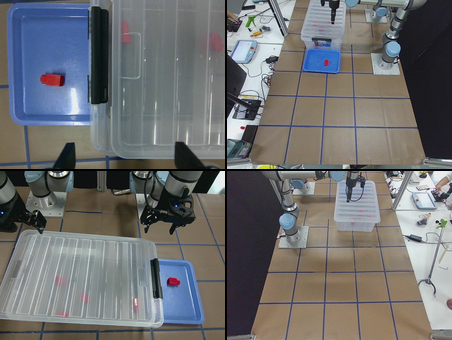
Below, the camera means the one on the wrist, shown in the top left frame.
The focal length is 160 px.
> Tell me whether the black latch bar at (99, 56) sits left of the fingers.
Yes.
> If I want the fingers aimed exactly at the red block at (52, 79), how do I shift them without going forward?
Left by 7.2 in; up by 1.6 in.
> Using the camera on the wrist, should the hand be nudged up or down to point right at the black latch bar at (99, 56)?
Up.
